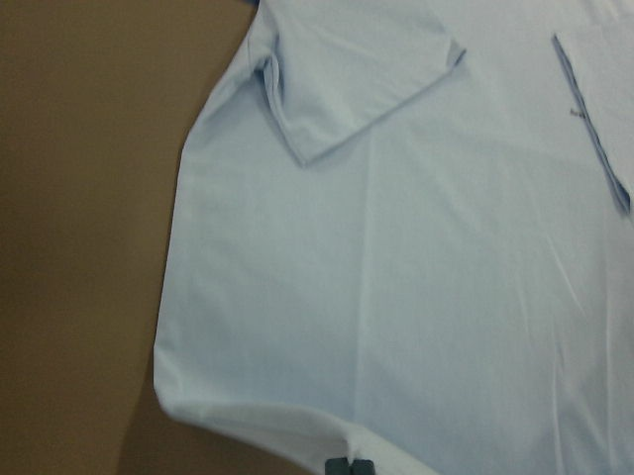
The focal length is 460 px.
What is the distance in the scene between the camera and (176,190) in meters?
0.31

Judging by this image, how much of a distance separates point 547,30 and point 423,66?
15.8cm

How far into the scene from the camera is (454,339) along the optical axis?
363 mm

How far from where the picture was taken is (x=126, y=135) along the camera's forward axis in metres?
0.31

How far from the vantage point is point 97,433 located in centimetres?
27.9

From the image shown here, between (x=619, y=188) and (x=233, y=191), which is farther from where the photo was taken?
(x=619, y=188)

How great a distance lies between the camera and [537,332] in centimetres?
39.0

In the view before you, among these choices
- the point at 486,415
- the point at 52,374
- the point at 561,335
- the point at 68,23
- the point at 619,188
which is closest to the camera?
the point at 52,374

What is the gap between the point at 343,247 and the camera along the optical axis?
0.34m

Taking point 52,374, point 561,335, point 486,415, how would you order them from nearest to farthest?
point 52,374
point 486,415
point 561,335

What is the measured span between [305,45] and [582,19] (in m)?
0.31

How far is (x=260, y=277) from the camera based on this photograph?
1.052 feet

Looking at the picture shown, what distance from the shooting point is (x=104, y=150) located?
0.30 metres

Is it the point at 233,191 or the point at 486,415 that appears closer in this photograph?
the point at 233,191

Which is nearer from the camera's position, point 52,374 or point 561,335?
point 52,374

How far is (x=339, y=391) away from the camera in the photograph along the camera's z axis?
0.33 m

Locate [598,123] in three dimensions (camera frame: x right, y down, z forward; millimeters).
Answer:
(275, -115, 449)

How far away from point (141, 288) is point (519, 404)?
0.31 metres

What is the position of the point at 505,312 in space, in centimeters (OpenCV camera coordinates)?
(15.6, 6.0, 38.2)

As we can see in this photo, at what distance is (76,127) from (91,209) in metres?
0.06

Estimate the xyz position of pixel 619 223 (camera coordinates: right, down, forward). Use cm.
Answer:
(28.8, -1.6, 43.8)

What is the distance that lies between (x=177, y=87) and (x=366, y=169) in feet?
0.49

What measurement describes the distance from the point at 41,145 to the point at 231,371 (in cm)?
18.9
